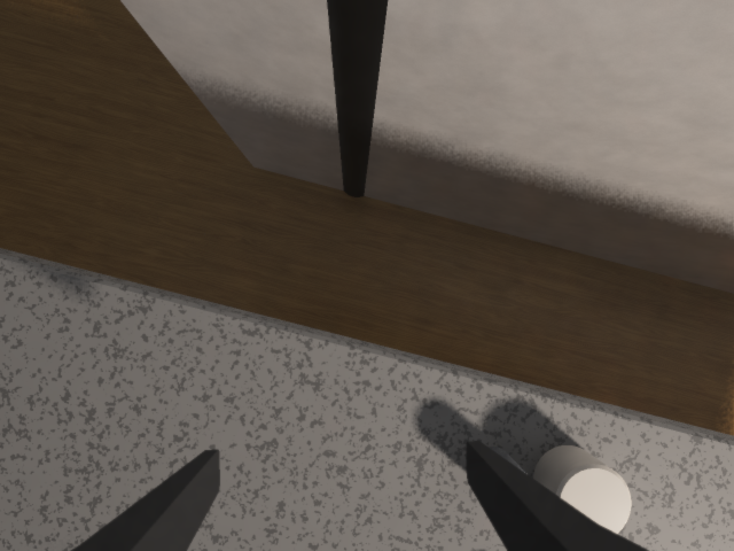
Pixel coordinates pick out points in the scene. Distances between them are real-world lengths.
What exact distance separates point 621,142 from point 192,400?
53.2cm

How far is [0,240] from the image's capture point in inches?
44.90

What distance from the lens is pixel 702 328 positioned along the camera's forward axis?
119.1 centimetres

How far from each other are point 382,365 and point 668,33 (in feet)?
1.085

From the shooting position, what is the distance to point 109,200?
1152 mm

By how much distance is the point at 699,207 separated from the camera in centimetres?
66.1

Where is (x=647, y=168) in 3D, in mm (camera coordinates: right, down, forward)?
(355, -136, 575)

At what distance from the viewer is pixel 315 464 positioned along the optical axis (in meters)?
0.225

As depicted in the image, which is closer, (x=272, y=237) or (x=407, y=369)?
(x=407, y=369)

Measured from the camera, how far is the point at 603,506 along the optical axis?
201 mm

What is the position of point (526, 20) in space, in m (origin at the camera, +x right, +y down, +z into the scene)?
(0.128, -0.204, 0.362)

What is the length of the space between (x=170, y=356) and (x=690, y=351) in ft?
4.459

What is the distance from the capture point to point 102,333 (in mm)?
223

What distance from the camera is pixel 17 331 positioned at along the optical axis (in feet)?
0.729

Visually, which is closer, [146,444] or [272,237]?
[146,444]

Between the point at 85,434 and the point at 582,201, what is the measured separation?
0.771m
